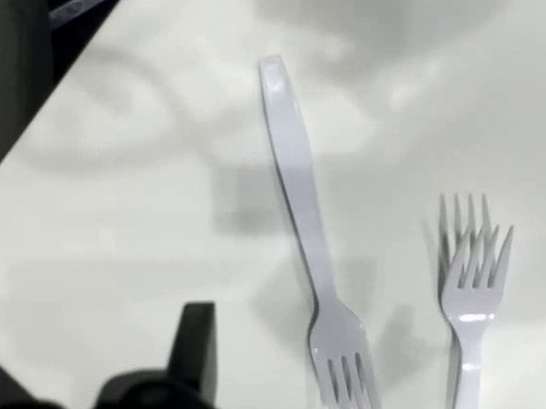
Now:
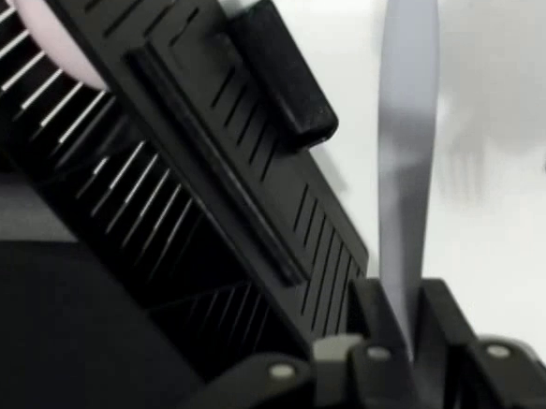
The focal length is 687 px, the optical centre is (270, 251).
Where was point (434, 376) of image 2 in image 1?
on the gripper
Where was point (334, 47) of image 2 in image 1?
out of view
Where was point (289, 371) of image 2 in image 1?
on the gripper
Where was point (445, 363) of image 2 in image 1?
on the gripper
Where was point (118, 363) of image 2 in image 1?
out of view
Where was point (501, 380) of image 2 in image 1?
on the gripper
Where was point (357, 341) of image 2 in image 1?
on the gripper
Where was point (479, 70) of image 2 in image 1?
out of view
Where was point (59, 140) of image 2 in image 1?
out of view
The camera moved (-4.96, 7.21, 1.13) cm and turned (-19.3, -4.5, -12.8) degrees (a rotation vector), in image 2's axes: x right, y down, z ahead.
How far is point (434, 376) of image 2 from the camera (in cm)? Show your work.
Match in image 1: it moves with the camera, so can't triangulate
Depth by eye ≈ 14.7 cm
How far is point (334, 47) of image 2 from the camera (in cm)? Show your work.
Match in image 1: out of view, so can't triangulate
Depth by eye ≈ 33.0 cm
